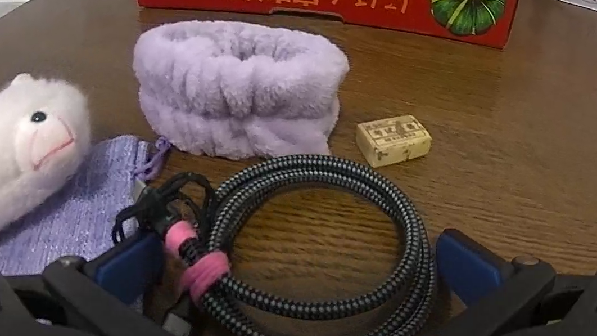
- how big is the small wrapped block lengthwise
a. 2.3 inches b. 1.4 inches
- b. 1.4 inches
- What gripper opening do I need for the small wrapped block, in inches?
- 0.9 inches
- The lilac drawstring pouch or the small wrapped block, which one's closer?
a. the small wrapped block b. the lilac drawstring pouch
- b. the lilac drawstring pouch
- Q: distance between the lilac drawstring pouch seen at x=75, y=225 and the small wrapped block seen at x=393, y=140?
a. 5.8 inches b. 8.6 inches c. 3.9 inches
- a. 5.8 inches
